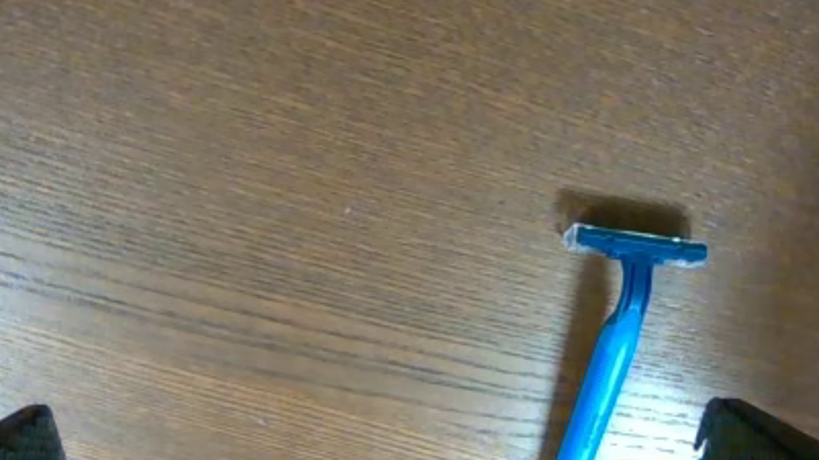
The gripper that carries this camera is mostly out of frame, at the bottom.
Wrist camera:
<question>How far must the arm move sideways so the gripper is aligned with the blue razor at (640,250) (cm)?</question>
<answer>7.8 cm to the right.</answer>
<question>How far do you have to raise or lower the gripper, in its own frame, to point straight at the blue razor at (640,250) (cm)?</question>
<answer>3.0 cm down.</answer>
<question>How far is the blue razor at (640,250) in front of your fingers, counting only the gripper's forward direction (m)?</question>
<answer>Approx. 0.106 m.</answer>
